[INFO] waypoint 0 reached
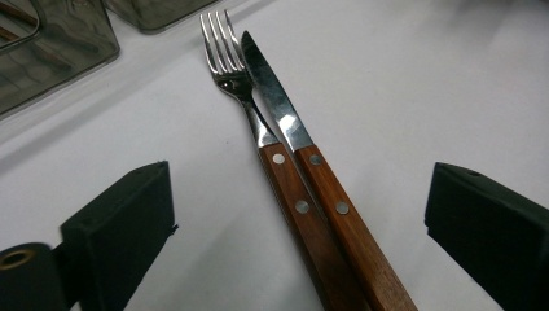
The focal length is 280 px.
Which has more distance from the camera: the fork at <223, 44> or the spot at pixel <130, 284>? fork at <223, 44>
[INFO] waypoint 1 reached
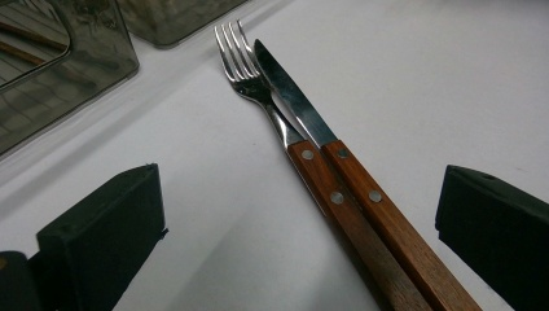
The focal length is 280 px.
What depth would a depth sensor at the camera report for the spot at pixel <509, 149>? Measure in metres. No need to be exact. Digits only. 0.17
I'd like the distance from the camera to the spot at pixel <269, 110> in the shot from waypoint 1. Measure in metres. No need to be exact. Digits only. 0.17
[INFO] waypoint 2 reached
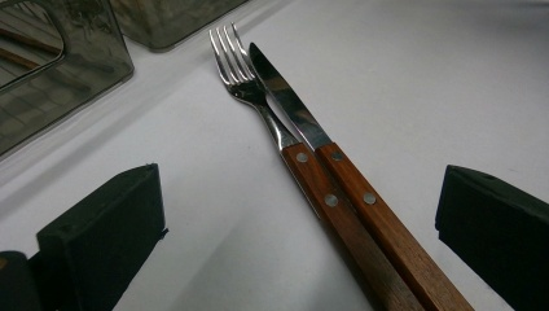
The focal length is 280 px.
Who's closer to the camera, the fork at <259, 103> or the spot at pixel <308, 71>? fork at <259, 103>
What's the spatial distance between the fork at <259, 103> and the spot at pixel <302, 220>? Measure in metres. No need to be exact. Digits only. 0.08
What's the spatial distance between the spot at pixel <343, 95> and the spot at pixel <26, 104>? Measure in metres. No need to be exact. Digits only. 0.18
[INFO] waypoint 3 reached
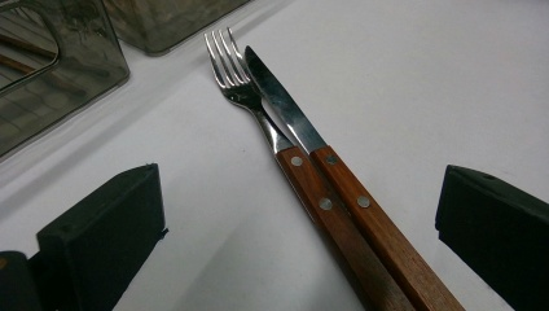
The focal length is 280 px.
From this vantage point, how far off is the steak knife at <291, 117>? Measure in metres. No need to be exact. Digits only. 0.17
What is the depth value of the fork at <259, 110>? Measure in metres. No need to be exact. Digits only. 0.17
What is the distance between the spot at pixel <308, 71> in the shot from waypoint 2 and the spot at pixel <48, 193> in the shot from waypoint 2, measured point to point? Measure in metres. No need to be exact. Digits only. 0.17
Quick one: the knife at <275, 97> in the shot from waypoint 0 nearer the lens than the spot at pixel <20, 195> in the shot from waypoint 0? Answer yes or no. No.
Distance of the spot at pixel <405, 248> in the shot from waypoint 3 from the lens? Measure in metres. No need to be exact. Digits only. 0.12
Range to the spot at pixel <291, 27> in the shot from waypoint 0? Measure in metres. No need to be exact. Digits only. 0.22
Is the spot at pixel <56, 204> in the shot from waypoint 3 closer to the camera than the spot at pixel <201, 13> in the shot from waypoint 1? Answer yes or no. Yes.
